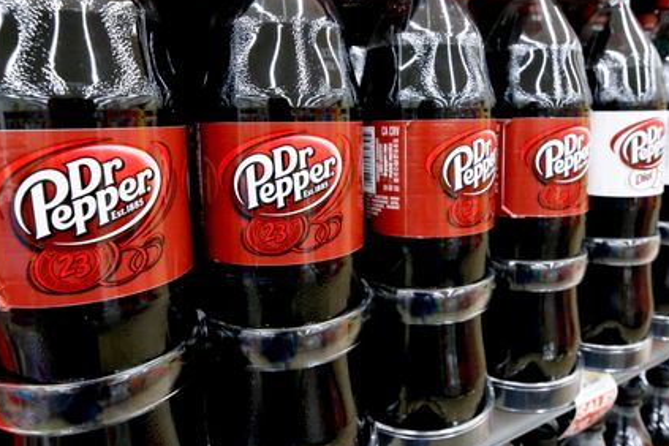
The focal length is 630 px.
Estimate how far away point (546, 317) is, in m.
0.41
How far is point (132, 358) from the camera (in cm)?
25.8
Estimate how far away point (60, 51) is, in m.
0.24
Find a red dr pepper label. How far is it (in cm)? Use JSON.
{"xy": [73, 214], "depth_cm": 23.8}
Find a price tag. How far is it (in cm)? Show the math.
Location: (592, 400)
Edge pixels: (568, 437), (606, 375)
Size in pixels = sqrt((606 - 568)^2 + (437 - 375)^2) = 73 px
Real size: about 5.1 cm
Depth = focal length * real size / size in pixels = 630 * 5.1 / 73 = 44.0 cm
